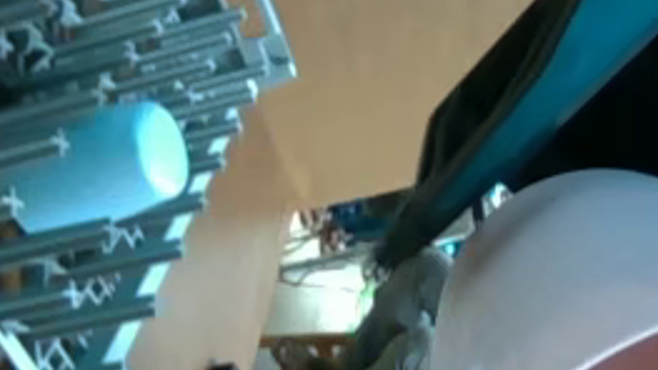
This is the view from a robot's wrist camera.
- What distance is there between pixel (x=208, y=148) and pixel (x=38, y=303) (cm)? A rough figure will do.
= 21
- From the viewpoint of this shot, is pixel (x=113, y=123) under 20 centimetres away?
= no
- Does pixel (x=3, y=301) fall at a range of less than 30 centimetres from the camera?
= no
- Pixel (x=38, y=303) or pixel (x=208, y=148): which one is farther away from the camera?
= pixel (x=208, y=148)
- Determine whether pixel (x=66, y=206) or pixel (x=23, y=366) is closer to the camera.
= pixel (x=23, y=366)
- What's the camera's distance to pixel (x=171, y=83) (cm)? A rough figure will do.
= 63
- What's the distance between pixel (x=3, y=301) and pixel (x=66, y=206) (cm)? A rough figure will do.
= 6
